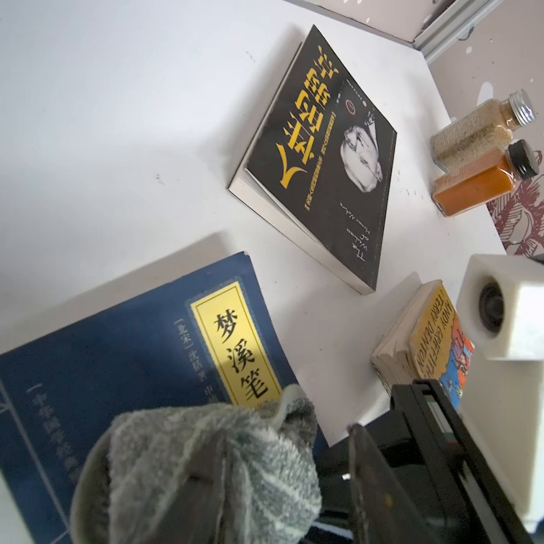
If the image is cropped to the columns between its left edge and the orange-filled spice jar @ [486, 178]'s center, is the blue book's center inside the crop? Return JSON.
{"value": "yes"}
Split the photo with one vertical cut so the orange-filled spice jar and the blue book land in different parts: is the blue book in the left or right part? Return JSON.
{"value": "left"}
